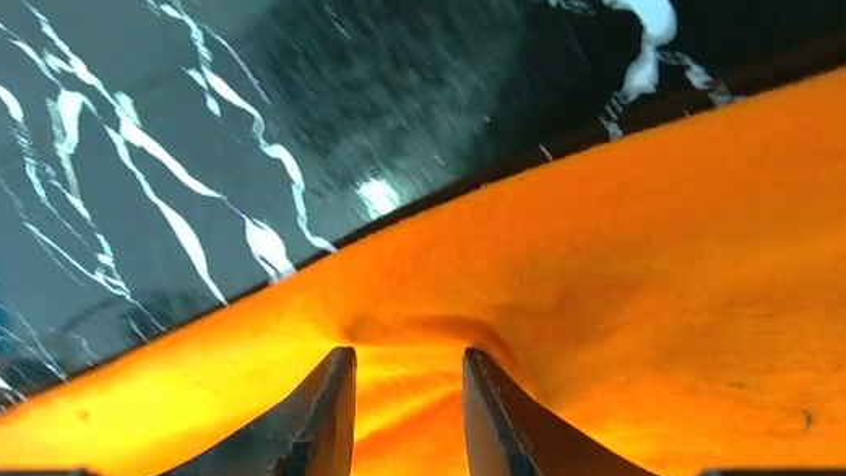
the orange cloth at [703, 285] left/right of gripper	right
